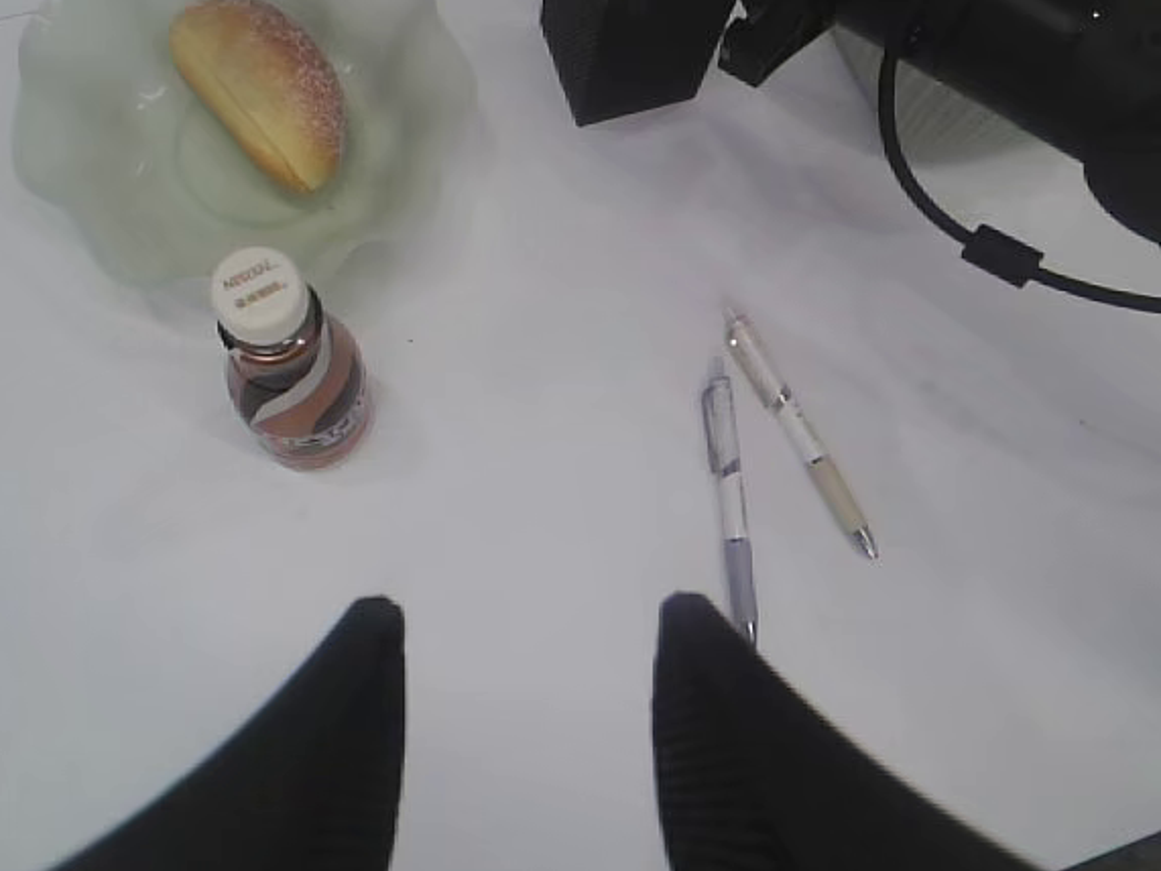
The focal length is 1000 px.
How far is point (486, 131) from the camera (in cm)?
55.3
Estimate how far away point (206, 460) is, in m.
0.490
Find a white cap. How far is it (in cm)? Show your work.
Position in the image: (259, 289)
Opposite edges: (238, 253), (282, 341)
Apparent size = sqrt((282 - 238)^2 + (341 - 253)^2) = 98 px
Actual size ≈ 3.3 cm
Depth = focal length * actual size / apparent size = 1000 * 3.3 / 98 = 33.7 cm
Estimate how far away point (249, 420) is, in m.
0.419
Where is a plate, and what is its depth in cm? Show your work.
Position in the image: (114, 141)
Opposite edges: (15, 118), (466, 118)
Apparent size = 466 - 15 = 451 px
Actual size ≈ 21.5 cm
Depth = focal length * actual size / apparent size = 1000 * 21.5 / 451 = 47.7 cm
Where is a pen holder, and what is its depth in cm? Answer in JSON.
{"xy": [635, 49], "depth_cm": 49.9}
